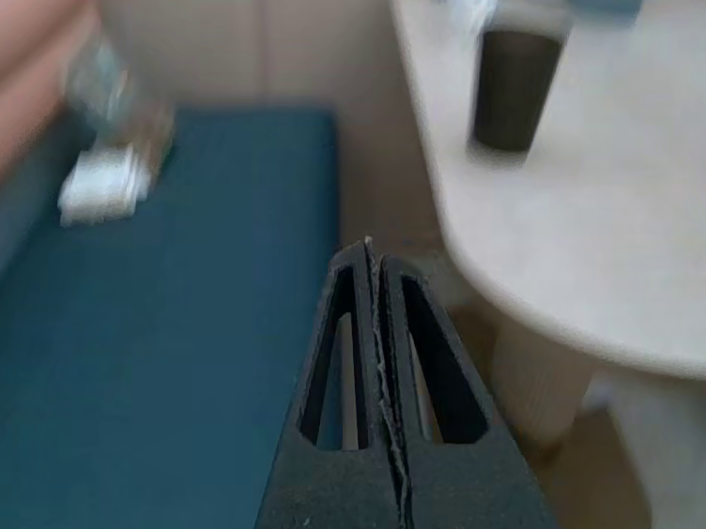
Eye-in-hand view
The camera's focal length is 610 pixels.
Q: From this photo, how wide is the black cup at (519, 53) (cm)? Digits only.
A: 6.2
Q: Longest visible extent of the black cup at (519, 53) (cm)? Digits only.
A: 10.4
